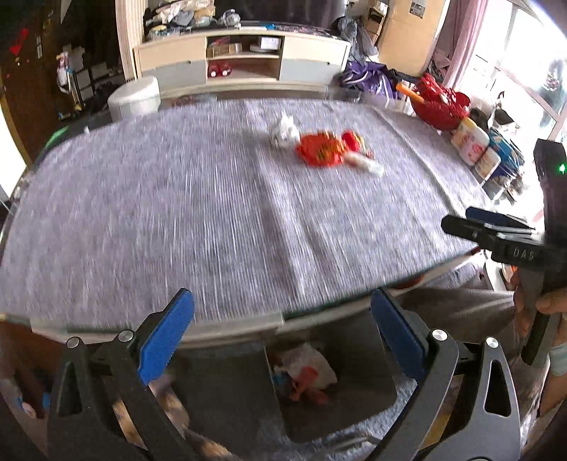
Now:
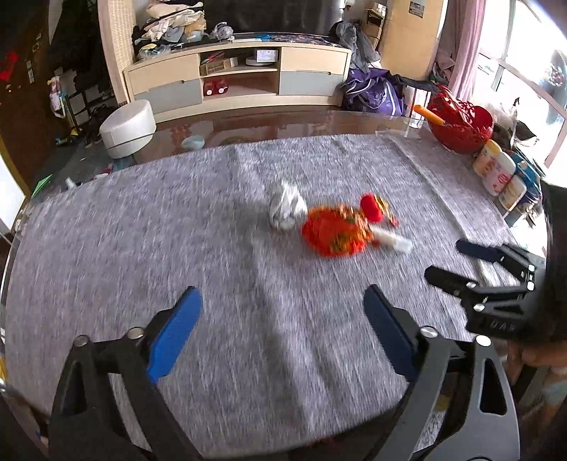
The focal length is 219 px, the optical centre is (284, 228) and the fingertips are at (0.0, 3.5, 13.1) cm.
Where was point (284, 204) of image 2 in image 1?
[283, 127]
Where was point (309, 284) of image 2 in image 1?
[299, 180]
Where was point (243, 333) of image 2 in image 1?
[245, 207]
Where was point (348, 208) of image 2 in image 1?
[331, 134]
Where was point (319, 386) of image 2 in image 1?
[307, 252]
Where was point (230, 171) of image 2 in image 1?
[240, 115]
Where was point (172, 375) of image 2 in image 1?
[177, 242]
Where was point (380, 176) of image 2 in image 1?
[361, 128]
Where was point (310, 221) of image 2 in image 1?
[302, 143]
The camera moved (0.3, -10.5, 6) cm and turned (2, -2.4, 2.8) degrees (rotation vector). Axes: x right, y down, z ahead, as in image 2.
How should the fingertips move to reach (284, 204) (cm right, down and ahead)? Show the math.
In image 1: (283, 127)
Lens distortion: too large to triangulate
Depth by eye ≈ 22.3 cm
Right of the camera = (x − centre x) × depth ÷ focal length = (284 − 284) × 22.3 ÷ 219 = 0.0 cm
Down from the camera = (y − centre y) × depth ÷ focal length = (204 − 228) × 22.3 ÷ 219 = -2.4 cm
Offset = (right, down, depth) − fingertips = (0.0, -2.4, 22.3) − (0.0, 3.5, 13.1) = (0.0, -5.9, 9.2) cm
Would the fingertips close on that exact spot? no
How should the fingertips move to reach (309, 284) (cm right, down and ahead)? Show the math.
In image 1: (299, 180)
Lens distortion: small
With the camera's turn undone = (299, 180) rotated by (-2, 2.4, -2.8) degrees = (306, 187)
Disparity in y = 187 − 284 = -97 px
Pixels from centre = 187 − 228 = -41 px
Depth = (focal length × move down − pixels from centre × move ahead) ÷ disparity = (219 × (-10.5) − (-41) × 6) ÷ (-97) = (-2299.5 − (-246)) ÷ (-97) = -2053.5 ÷ (-97) = 21.2 cm
Right of the camera ≈ 2.5 cm
Down from the camera ≈ 5.6 cm
Offset = (right, down, depth) − fingertips = (2.5, 5.6, 21.2) − (0.0, 3.5, 13.1) = (2.5, 2.1, 8.1) cm
Would the fingertips close on that exact spot? no
